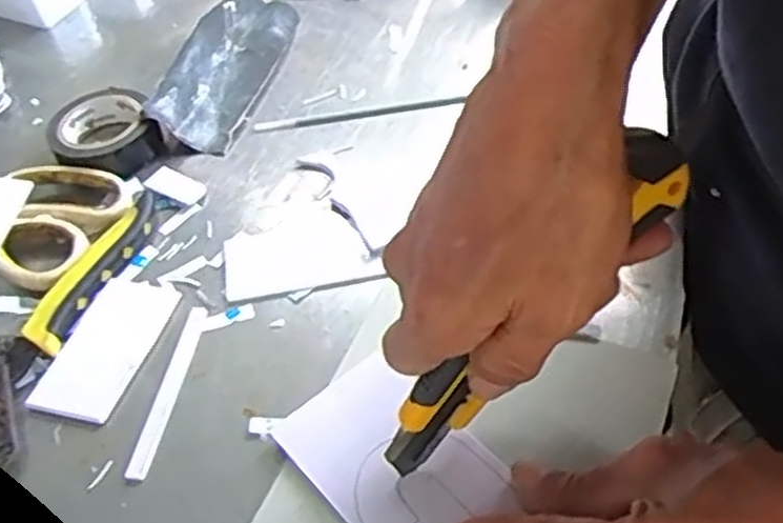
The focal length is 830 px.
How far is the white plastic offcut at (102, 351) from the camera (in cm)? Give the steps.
Endpoints: (149, 284), (61, 417)
True span ≈ 7.5 cm
Span in the image = √((149 − 61)² + (417 − 284)²) = 159 px
Depth = focal length × true span / span in the image = 830 × 7.5 / 159 = 39.2 cm
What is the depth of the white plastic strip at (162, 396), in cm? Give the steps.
Endpoints: (202, 307), (132, 482)
True span ≈ 8.4 cm
Span in the image = √((202 − 132)² + (482 − 307)²) = 188 px
Depth = focal length × true span / span in the image = 830 × 8.4 / 188 = 37.1 cm
